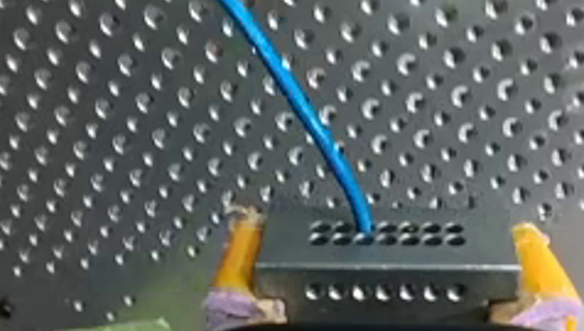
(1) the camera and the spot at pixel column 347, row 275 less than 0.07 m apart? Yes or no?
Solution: No
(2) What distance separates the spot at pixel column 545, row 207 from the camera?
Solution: About 0.334 m
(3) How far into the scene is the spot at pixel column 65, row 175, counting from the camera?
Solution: About 0.367 m
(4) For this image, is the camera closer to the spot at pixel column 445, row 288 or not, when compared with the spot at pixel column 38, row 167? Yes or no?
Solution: Yes
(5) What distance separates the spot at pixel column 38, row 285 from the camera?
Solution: About 0.417 m
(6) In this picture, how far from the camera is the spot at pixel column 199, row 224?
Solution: About 0.372 m
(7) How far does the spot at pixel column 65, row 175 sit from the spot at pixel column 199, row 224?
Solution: About 0.067 m
